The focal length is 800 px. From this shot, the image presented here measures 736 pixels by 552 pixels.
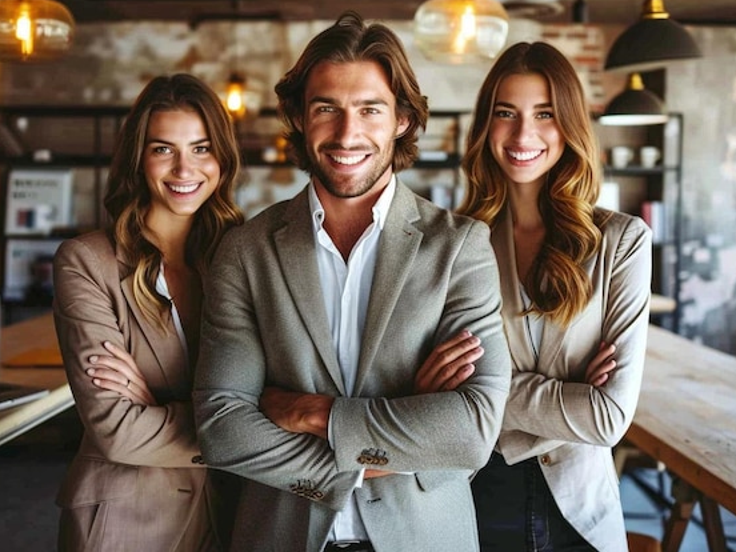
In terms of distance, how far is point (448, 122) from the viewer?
6.65 m

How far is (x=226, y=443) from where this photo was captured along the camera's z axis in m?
1.53

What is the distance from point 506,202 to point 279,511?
101 centimetres

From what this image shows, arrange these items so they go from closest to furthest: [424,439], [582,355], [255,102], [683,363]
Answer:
[424,439] < [582,355] < [683,363] < [255,102]

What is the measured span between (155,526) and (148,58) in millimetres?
5412

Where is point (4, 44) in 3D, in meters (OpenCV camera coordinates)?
(-1.43, -0.91, 3.13)

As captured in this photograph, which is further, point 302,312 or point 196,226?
point 196,226

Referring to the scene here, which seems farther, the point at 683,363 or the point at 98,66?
the point at 98,66

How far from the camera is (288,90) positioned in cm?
181

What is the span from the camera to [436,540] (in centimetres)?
158

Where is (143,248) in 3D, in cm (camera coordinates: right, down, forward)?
(-54, -7, 193)

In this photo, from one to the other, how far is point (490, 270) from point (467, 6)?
5.86 ft

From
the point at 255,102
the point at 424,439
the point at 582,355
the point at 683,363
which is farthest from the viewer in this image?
the point at 255,102

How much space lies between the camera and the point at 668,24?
330 cm

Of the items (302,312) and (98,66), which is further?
(98,66)

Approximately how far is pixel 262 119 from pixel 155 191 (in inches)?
188

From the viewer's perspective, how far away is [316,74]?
1.69m

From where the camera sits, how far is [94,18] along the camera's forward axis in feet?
20.7

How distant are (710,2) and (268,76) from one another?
11.1ft

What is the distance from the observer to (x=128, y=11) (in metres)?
6.19

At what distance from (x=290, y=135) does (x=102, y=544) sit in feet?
3.33

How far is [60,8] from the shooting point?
124 inches

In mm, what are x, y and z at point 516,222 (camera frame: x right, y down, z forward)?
(387, -141, 2106)
